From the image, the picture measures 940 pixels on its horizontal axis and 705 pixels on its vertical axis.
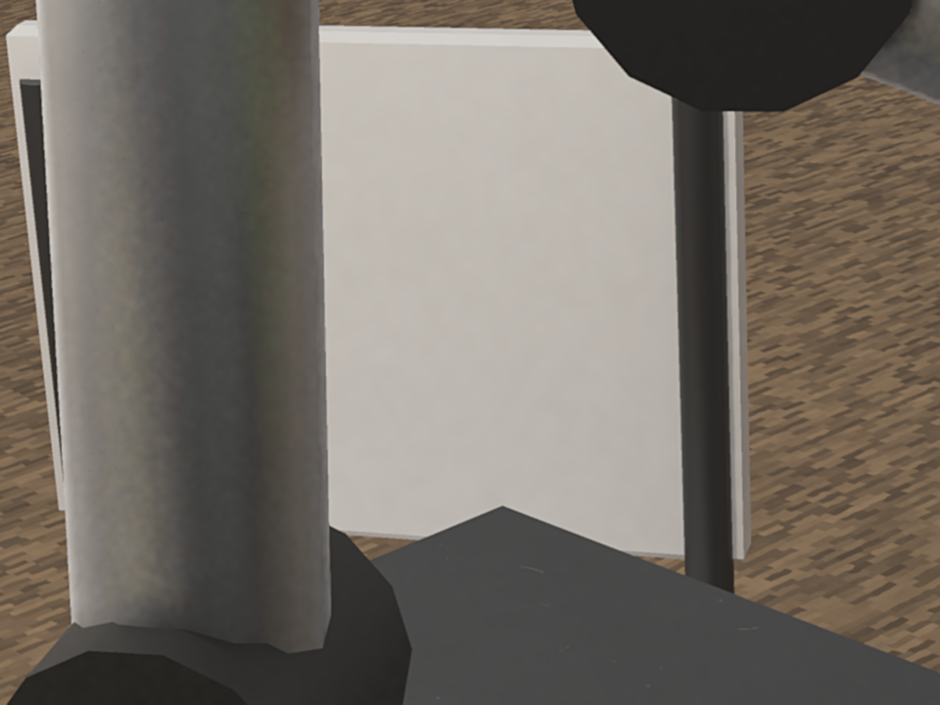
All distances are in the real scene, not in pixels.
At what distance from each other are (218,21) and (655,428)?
93.9 cm

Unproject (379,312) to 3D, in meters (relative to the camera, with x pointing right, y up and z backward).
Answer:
(-0.051, 0.022, -1.588)

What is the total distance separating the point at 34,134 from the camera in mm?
1597

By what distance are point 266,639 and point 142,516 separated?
47 mm

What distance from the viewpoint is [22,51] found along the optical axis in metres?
1.59

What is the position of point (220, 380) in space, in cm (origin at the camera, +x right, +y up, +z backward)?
(-6.0, -0.7, -67.8)

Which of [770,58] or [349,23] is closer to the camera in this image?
[770,58]

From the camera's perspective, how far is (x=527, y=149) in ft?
5.01

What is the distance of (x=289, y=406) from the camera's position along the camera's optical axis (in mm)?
692

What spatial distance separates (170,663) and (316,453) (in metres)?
0.07

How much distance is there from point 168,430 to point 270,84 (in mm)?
89

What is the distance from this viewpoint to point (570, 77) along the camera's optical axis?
1.51 metres

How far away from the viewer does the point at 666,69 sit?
0.67 m

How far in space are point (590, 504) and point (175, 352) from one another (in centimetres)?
93.3

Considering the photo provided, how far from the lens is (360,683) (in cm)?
73.9

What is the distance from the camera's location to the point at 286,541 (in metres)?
0.70

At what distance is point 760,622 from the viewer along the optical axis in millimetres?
1151

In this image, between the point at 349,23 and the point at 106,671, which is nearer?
the point at 106,671

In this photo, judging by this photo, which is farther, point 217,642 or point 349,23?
point 349,23

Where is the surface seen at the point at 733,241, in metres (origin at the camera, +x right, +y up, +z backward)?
(0.142, 0.060, -1.513)
